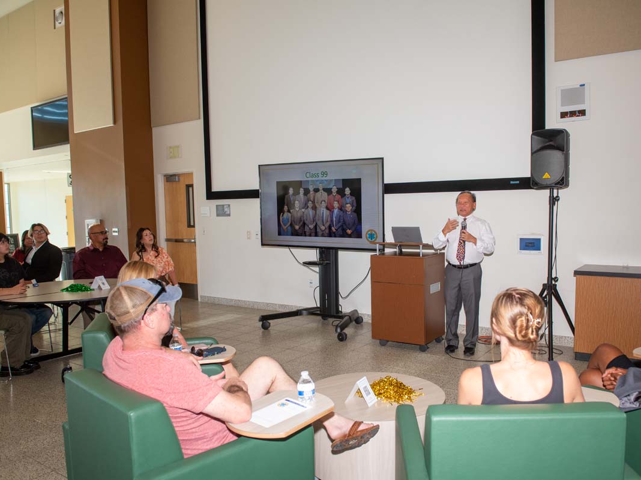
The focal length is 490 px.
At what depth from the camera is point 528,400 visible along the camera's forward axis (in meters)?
1.70

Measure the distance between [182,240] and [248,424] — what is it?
7.18 m

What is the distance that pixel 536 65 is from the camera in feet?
16.5

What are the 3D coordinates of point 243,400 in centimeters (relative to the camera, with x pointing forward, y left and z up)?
(193, 30, -62)

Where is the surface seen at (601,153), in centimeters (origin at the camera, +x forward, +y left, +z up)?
(482, -278, 86)

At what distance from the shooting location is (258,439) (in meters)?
1.99

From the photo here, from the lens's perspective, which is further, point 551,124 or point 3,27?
point 3,27

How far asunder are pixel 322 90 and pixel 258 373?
486 centimetres

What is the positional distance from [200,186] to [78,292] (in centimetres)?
354

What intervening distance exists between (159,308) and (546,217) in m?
4.36

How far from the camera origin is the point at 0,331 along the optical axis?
4573 millimetres

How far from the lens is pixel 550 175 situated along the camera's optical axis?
178 inches

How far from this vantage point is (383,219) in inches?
224

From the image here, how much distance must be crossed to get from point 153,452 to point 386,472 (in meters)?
1.18

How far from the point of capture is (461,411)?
58.8 inches

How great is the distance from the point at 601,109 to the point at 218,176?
5383 mm

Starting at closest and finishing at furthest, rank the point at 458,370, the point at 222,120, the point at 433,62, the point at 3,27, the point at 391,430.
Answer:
1. the point at 391,430
2. the point at 458,370
3. the point at 433,62
4. the point at 222,120
5. the point at 3,27

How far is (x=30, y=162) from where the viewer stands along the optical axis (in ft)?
38.4

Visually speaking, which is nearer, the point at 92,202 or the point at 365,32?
the point at 365,32

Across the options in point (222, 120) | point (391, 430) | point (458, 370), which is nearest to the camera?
point (391, 430)

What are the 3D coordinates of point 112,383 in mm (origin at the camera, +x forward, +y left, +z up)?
(1903, 792, -547)

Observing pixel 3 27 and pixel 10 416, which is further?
pixel 3 27

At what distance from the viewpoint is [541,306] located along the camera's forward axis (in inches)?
69.6
